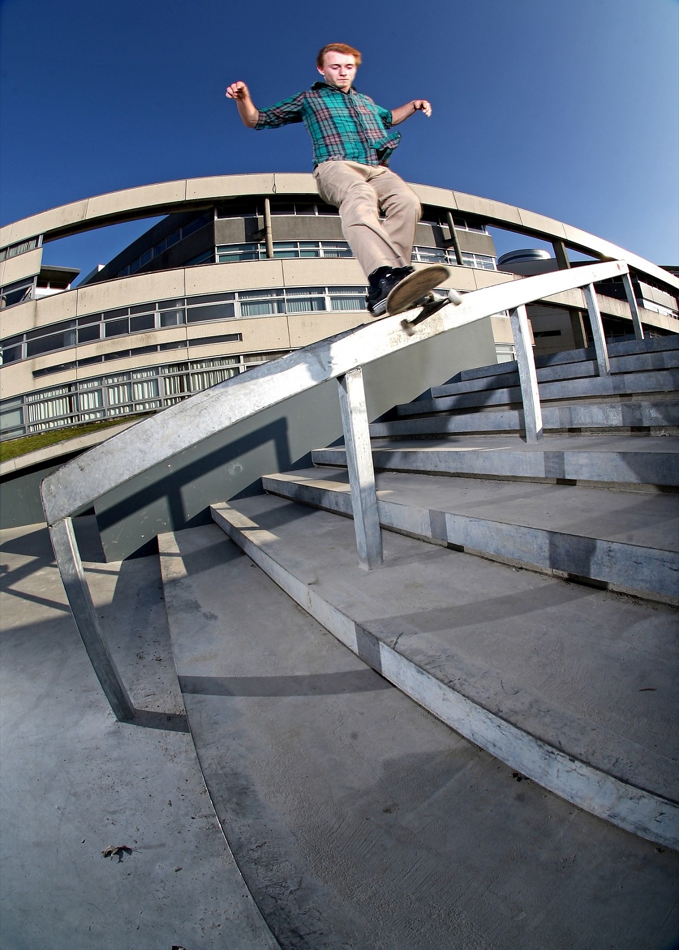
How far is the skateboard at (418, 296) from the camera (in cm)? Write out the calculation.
Edge pixels: (385, 312), (449, 272)
Real size ≈ 30.2 cm
Size in pixels = √((449 − 385)² + (312 − 272)²) = 75 px
Focal length ≈ 400 px
Depth = focal length × real size / size in pixels = 400 × 30.2 / 75 = 161.1 cm
